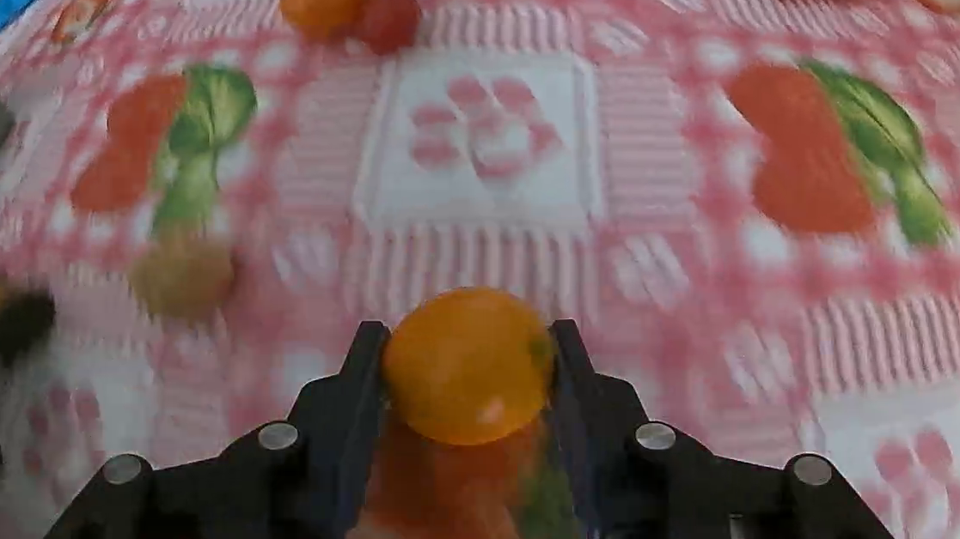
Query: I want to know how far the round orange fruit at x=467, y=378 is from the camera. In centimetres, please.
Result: 9.8 cm.
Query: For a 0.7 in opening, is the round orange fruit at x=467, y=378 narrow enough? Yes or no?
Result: No.
